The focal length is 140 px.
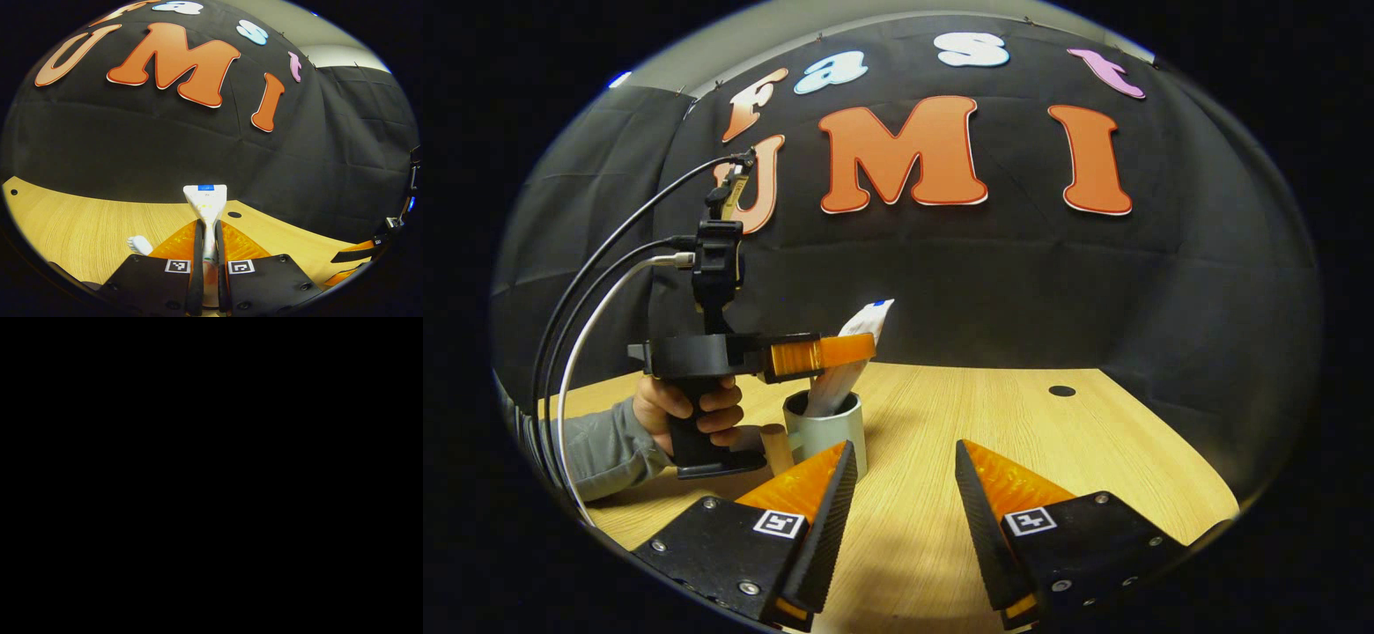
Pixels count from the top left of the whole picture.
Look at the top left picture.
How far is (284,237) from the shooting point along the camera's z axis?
0.330 m

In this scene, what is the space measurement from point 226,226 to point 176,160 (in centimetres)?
35.7

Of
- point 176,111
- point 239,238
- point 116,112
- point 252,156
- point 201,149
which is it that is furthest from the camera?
point 252,156

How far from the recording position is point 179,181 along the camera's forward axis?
0.472 meters

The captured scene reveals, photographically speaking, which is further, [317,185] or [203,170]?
[317,185]

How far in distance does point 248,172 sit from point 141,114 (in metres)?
0.516

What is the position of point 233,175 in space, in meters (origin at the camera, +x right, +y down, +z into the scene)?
(0.096, 0.082, 0.595)

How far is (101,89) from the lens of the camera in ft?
0.816

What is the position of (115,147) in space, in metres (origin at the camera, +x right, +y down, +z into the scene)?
(-0.269, -0.037, 0.331)

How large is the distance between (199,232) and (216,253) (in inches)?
1.00

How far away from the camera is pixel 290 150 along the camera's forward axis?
0.686 meters

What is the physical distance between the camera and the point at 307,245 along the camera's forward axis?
27.1 centimetres

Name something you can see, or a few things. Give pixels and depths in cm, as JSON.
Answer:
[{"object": "toothpaste", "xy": [206, 200], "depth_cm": 13.5}]

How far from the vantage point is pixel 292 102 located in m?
0.663

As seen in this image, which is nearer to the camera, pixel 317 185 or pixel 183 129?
pixel 183 129

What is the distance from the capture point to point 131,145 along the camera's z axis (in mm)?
355

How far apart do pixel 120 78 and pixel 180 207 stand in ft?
1.638

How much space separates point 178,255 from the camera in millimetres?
69
